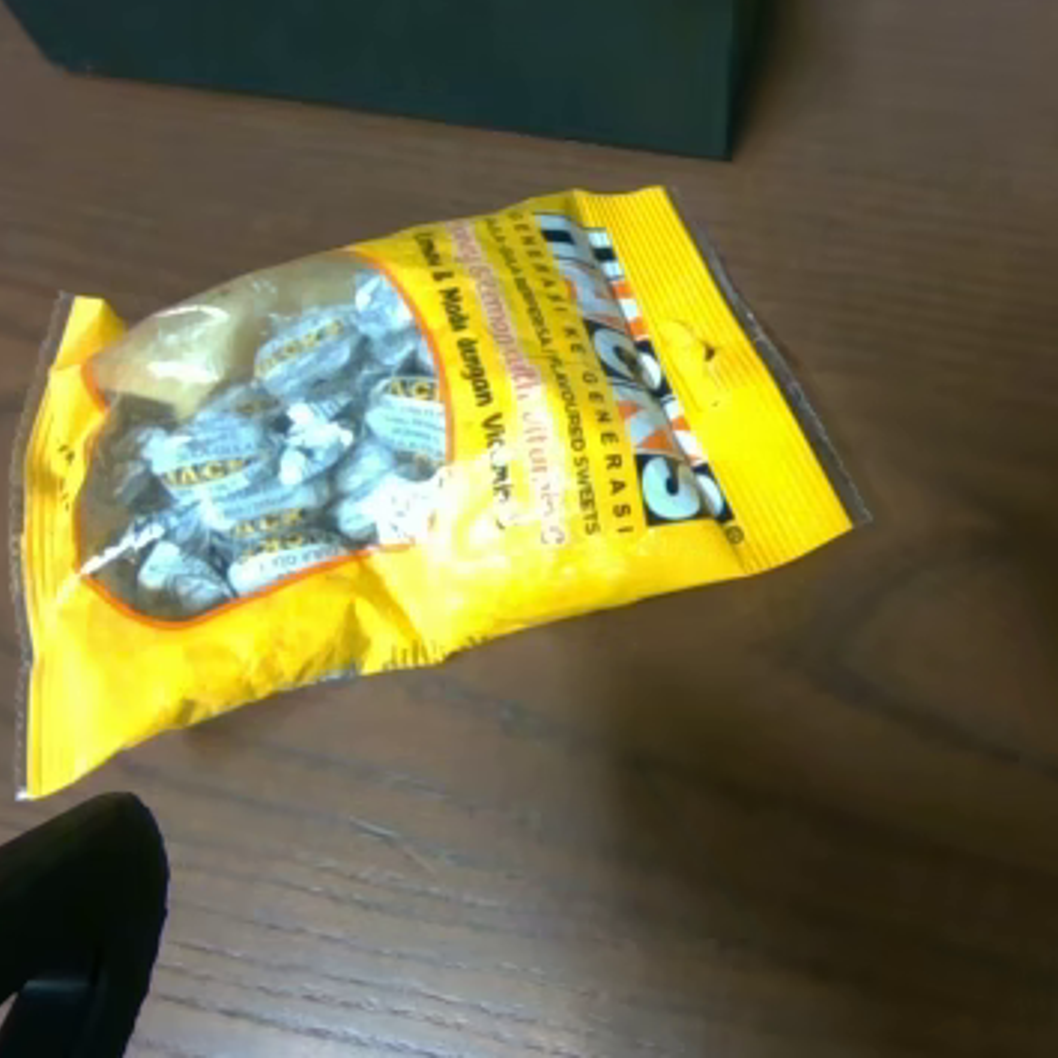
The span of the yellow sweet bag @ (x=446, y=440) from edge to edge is 9 cm.
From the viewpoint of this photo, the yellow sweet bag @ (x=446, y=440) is 19 cm away.
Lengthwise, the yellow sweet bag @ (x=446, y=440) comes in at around 16 cm.
